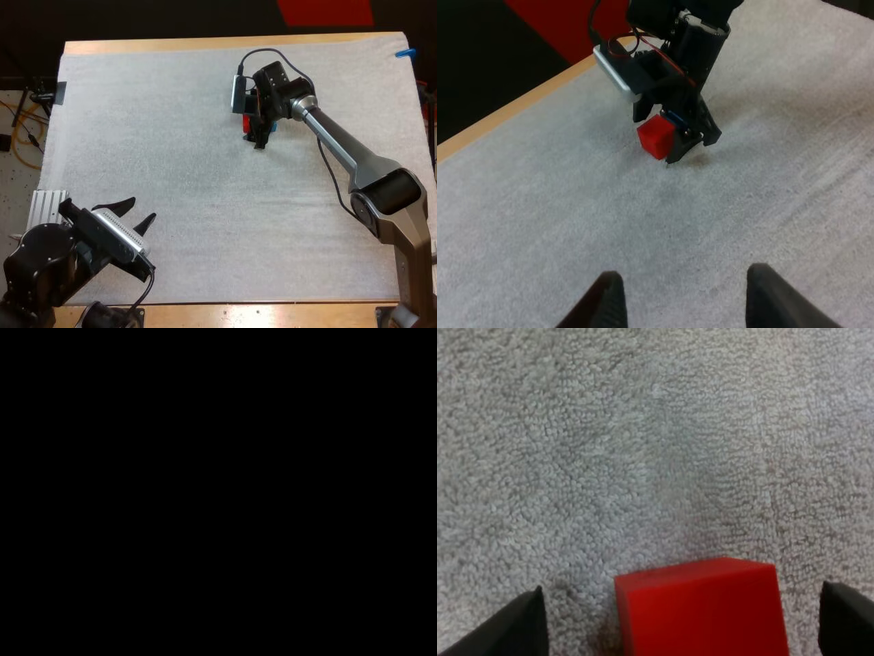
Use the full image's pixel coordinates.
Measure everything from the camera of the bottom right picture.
(1) Estimate the distance that separates the red cube at [700, 608] and pixel [763, 552]. Measure in millimeters. Roughly is fine. Say it as you would aloud.
Solution: fifty-three millimetres
(2) What's the distance from my viewpoint to the red cube at [700, 608], in millimeters? Roughly is fine. Say it as you would aloud.
Solution: one hundred two millimetres
(3) How far is pixel [763, 504] from me, looking through this camera, in millimeters? Roughly is fine. Say it as you would aloud.
Solution: one hundred forty-nine millimetres
(4) If you stretched a string from pixel [763, 504] straight to pixel [596, 365], how long would it be, in millimeters? Roughly is fine. Say it as you would aloud.
Solution: seventy-five millimetres
(5) Report the point-to-point distance between pixel [750, 625] and pixel [663, 393]. Measure in millimeters. Roughly is fine. Say it as you would aloud.
Solution: eighty millimetres
(6) Please determine how far apart pixel [833, 484] and pixel [611, 378] are. Measure in millimeters. Roughly is fine. Say it as you would aloud.
Solution: eighty-nine millimetres
(7) what depth is pixel [750, 625] at
Measure in millimeters. Roughly is fine. Say it as you would aloud.
Solution: one hundred five millimetres
